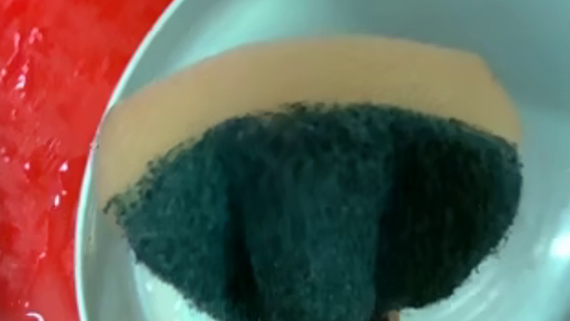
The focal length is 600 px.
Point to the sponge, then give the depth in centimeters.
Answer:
[317,193], 7.2 centimeters

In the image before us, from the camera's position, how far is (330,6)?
153mm

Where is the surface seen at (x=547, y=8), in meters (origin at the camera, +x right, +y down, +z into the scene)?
(0.078, -0.045, 0.169)

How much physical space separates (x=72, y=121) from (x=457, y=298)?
125mm

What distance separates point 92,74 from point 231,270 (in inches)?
3.28

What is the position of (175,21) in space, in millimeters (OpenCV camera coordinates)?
(-24, -31, 134)

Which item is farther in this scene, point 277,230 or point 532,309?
point 532,309

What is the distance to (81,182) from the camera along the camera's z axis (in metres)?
0.149

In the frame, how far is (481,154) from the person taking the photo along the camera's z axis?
0.073 m

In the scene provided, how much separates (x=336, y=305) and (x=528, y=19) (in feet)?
0.423

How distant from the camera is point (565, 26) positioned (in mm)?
172

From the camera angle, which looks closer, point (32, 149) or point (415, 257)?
point (415, 257)

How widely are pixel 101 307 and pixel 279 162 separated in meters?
0.091

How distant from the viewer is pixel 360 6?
0.155 meters

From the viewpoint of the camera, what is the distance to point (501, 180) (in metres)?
0.075

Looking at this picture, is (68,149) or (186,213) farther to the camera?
(68,149)

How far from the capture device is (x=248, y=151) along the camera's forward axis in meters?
0.072

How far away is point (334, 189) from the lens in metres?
0.072
